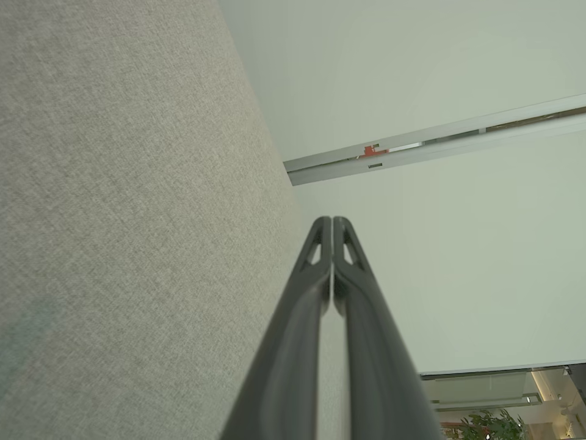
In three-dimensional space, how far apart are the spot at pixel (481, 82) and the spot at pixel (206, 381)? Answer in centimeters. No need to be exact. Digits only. 71
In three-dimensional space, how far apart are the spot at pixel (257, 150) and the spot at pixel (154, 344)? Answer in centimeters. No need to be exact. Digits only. 23
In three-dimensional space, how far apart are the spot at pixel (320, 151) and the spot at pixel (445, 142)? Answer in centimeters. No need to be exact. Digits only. 30
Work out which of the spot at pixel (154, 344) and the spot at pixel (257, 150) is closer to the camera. spot at pixel (154, 344)
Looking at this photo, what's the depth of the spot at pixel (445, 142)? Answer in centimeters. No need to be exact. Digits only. 67
